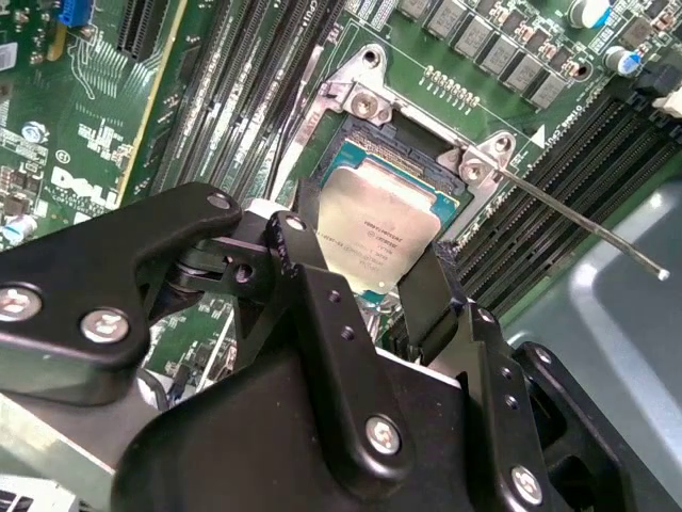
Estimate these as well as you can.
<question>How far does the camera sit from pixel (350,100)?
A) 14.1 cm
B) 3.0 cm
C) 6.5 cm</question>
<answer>A</answer>
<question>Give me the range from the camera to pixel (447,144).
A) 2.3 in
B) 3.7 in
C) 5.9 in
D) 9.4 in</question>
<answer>C</answer>
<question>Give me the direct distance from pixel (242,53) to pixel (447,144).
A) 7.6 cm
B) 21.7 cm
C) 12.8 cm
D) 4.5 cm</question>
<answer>A</answer>
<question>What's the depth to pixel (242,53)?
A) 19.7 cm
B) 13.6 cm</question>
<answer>B</answer>
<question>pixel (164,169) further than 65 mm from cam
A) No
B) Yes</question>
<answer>B</answer>
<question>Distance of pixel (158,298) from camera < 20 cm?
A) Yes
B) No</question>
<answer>A</answer>
